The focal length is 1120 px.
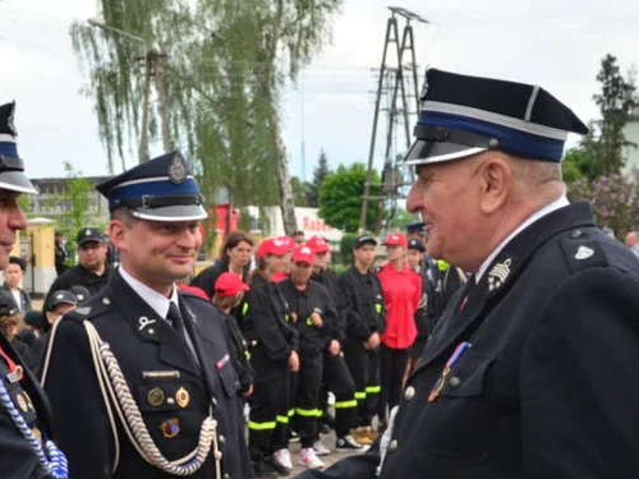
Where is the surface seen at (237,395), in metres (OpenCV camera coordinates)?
(-0.27, 0.52, 3.68)

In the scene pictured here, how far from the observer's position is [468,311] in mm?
2449

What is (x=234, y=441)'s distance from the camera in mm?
3530

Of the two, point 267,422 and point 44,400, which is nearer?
point 44,400

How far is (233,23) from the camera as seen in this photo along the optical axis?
3653cm

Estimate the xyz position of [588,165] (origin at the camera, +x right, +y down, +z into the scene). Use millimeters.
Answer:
(14645, -3989, 64142)

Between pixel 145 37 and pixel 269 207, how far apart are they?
23.4ft

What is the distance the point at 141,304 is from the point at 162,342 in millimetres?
146

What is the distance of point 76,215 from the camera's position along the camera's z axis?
4096 centimetres

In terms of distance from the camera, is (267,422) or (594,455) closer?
(594,455)

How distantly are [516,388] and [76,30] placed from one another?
3782cm

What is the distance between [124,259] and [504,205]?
150 cm

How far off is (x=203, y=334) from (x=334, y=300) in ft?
26.7

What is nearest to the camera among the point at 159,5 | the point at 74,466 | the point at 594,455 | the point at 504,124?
the point at 594,455

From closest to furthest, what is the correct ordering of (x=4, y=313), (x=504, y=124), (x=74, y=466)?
1. (x=504, y=124)
2. (x=74, y=466)
3. (x=4, y=313)

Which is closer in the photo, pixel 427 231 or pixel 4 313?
pixel 427 231

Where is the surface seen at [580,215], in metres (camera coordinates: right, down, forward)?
(0.54, -0.05, 2.41)

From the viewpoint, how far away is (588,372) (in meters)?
2.05

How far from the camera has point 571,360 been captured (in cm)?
207

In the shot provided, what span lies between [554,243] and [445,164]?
30cm

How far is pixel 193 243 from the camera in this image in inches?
141

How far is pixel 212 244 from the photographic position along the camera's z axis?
41.4 metres

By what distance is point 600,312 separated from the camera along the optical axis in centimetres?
210
